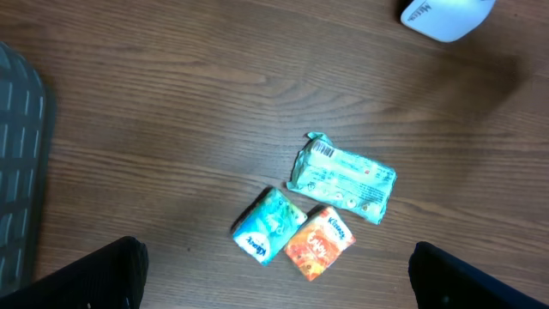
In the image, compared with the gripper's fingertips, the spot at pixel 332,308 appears lower.
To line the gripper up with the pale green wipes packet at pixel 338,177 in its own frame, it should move 7.4 centimetres to the right and 9.6 centimetres down.
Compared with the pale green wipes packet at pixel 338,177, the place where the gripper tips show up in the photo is lower.
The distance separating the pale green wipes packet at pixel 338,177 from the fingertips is 24.6 centimetres.
